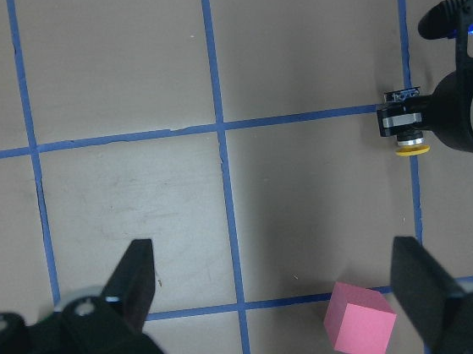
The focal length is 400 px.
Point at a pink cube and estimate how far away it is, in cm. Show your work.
Position in the image: (360, 318)
Edges: (326, 312), (391, 331)
Span in the image = √((391 − 326)² + (331 − 312)²) = 68 px
Actual span ≈ 7.9 cm
Depth = focal length × actual span / span in the image = 400 × 7.9 / 68 = 46.5 cm
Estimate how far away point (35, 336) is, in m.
0.097
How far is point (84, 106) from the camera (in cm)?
49.3
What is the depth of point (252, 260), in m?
0.510
